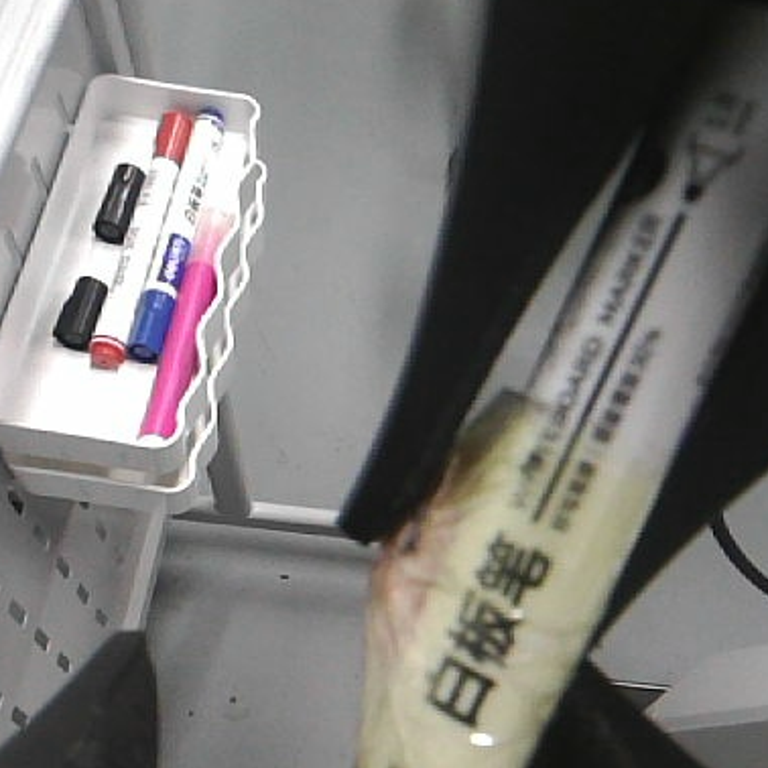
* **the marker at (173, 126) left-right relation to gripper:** left
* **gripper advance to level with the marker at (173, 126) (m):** 0.41
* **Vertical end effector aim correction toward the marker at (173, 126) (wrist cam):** up
